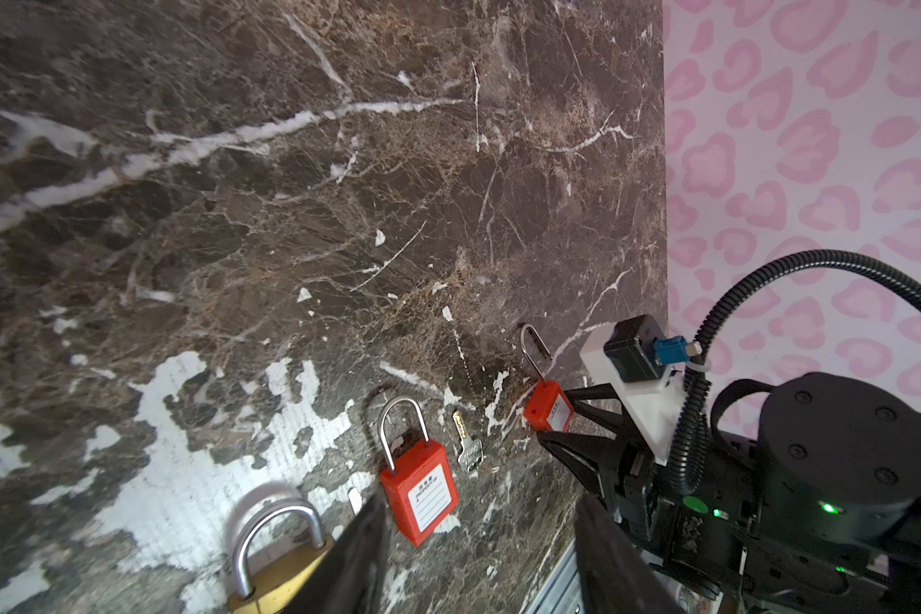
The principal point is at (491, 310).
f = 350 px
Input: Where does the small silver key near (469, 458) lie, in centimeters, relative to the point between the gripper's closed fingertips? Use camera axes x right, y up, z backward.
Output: (-0.6, -5.4, -17.7)
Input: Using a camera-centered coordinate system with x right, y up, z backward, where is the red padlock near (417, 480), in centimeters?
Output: (-3.7, -9.5, -21.3)
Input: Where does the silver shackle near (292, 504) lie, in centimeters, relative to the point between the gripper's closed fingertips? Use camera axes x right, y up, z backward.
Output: (-9.0, -3.6, -7.7)
